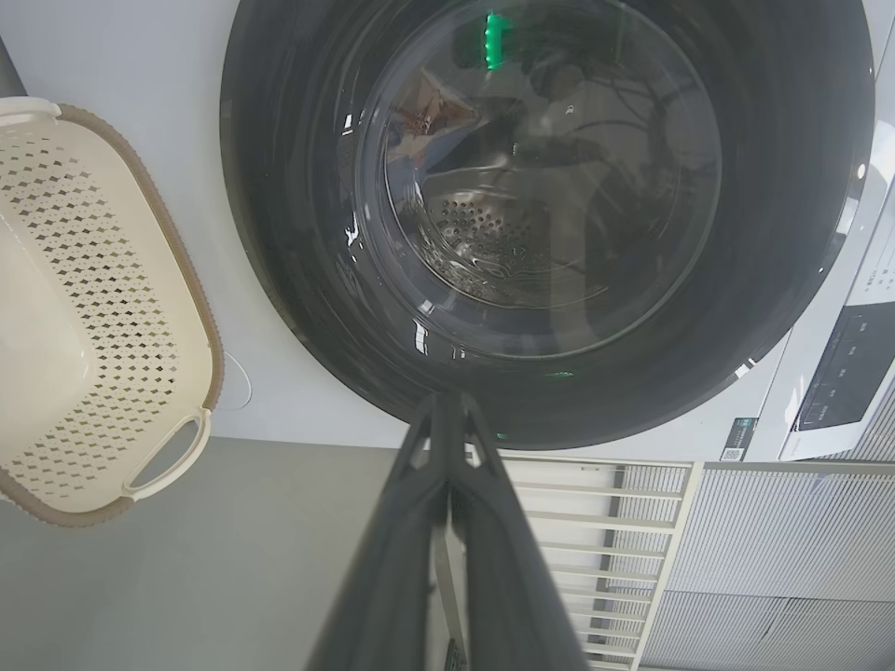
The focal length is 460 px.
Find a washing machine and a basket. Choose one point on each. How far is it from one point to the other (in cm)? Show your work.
Washing machine: pixel (545, 206), depth ≈ 37.3 cm
Basket: pixel (44, 352), depth ≈ 39.8 cm
Offset in the image plane ≈ 45.7 cm
Depth offset = 39.8 - 37.3 = 2.5 cm
Total distance = √(offset in the image plane² + depth offset²) = √(45.7² + 2.5²) = 45.8 cm
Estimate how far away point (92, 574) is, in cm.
43.2
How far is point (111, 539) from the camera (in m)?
0.453
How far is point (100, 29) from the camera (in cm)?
32.1
